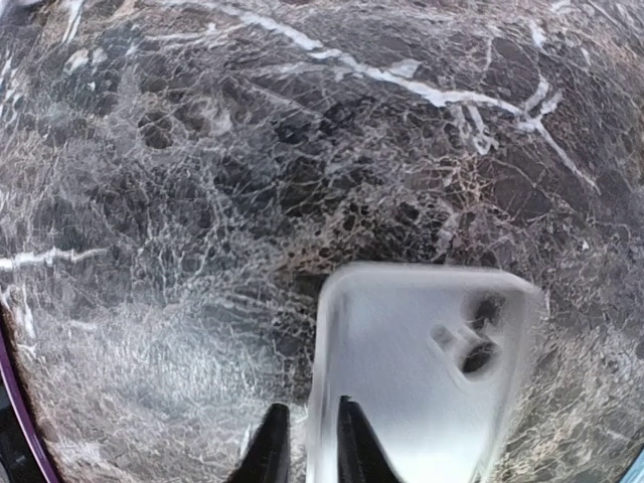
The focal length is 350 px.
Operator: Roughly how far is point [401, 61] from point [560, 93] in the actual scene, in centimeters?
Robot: 7.7
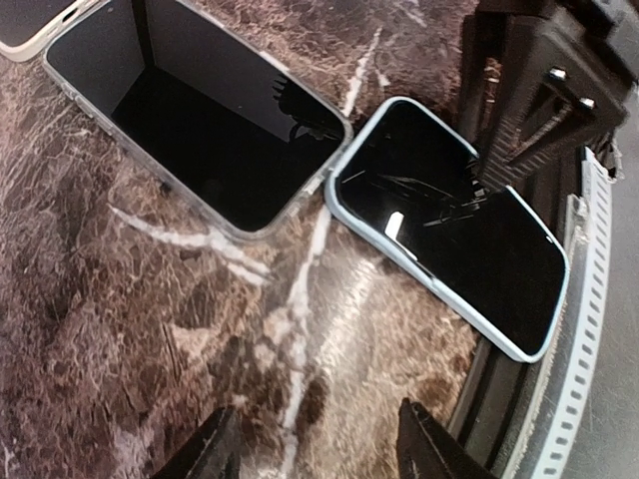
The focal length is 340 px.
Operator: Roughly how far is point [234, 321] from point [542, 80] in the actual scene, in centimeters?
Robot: 15.4
